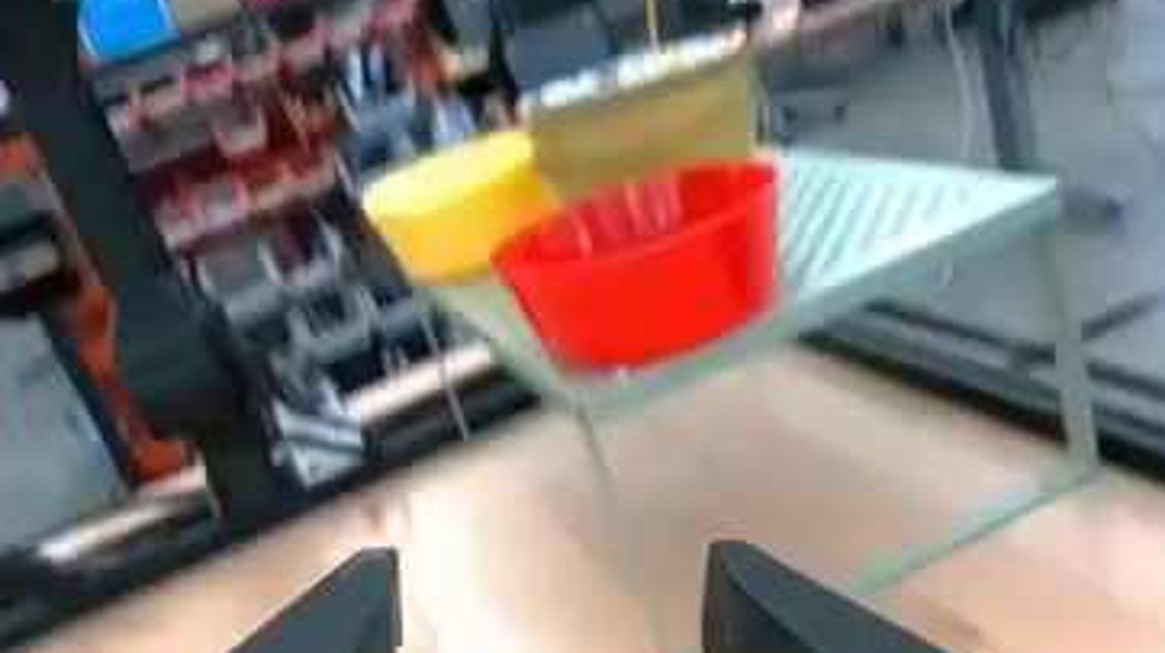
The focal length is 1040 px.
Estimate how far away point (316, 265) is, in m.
2.338
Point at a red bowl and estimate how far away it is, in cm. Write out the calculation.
Location: (642, 275)
Edges: (518, 303), (776, 236)
Span in pixels = √((776 - 518)² + (303 - 236)²) = 267 px
Real span ≈ 10.0 cm
Depth = focal length · real span / span in pixels = 1040 · 10.0 / 267 = 39.0 cm
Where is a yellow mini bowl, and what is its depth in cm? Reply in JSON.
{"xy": [448, 207], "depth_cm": 58.5}
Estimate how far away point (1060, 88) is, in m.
3.462
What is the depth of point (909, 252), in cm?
40.7
